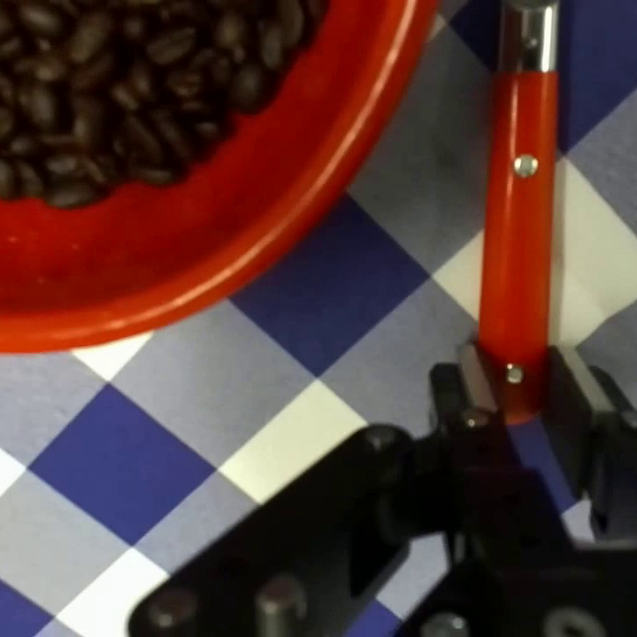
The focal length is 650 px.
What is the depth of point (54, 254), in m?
0.140
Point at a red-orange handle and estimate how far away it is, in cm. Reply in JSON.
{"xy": [525, 98], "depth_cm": 14.1}
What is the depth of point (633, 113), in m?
0.148
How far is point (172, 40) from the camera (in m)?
0.132
